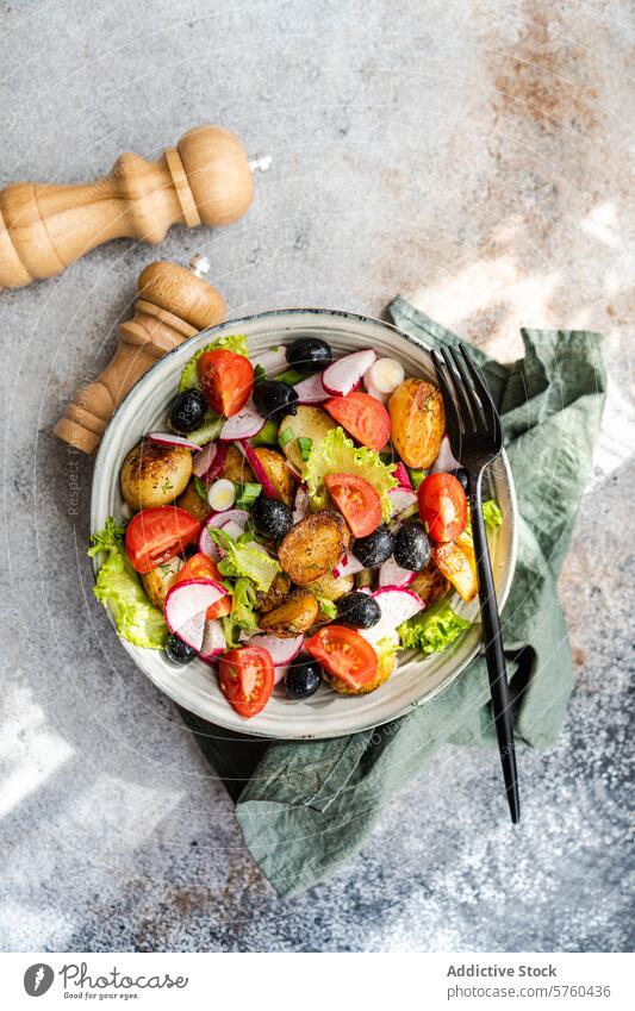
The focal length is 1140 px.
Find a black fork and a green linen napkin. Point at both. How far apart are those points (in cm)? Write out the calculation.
Black fork: at (475, 454), depth ≈ 47.7 cm
Green linen napkin: at (374, 765), depth ≈ 50.5 cm
Offset across the image ≈ 14.3 cm
Depth offset = 50.5 - 47.7 = 2.8 cm
Straight-line distance = √(offset across the image² + depth offset²) = √(14.3² + 2.8²) = 14.6 cm
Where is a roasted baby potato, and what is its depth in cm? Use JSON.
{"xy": [417, 422], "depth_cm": 47.2}
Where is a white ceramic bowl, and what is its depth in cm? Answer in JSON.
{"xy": [323, 703], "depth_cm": 48.7}
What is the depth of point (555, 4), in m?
0.52
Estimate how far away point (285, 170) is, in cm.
52.4
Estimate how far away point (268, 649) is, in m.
0.47
